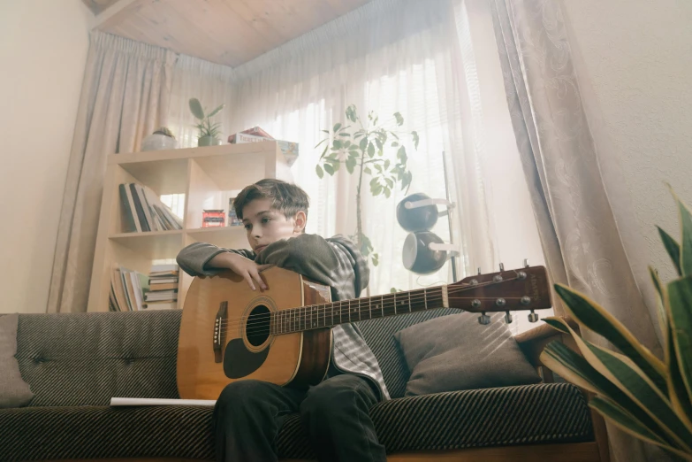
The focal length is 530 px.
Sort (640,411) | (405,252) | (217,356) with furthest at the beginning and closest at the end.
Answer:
1. (405,252)
2. (217,356)
3. (640,411)

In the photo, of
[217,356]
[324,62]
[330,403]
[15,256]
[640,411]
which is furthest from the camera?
[324,62]

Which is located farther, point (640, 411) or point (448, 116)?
point (448, 116)

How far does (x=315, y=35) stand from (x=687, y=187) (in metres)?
2.34

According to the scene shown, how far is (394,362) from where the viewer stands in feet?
5.34

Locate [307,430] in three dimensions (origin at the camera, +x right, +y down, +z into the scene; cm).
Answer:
(-8, 41, 109)

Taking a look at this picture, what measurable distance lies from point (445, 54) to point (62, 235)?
212 centimetres

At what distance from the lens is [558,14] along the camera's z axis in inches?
62.8

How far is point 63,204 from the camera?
2.74m

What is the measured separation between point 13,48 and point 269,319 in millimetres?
2159

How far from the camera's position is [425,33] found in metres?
2.73

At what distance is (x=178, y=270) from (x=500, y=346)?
5.21 feet

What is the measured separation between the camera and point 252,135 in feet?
8.95

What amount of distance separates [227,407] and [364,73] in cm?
220

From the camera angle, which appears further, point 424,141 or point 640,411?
point 424,141

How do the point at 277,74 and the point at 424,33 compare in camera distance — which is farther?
the point at 277,74

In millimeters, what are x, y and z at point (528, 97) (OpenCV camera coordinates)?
(554, -405, 1604)

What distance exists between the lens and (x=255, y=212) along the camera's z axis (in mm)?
1676

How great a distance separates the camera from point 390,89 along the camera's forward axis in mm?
2756

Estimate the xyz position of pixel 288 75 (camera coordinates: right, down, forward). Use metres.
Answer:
(-0.36, -0.96, 3.26)

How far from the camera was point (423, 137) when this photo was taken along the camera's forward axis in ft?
8.29

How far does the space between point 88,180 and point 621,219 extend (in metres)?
2.51

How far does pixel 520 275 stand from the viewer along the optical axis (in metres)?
1.04
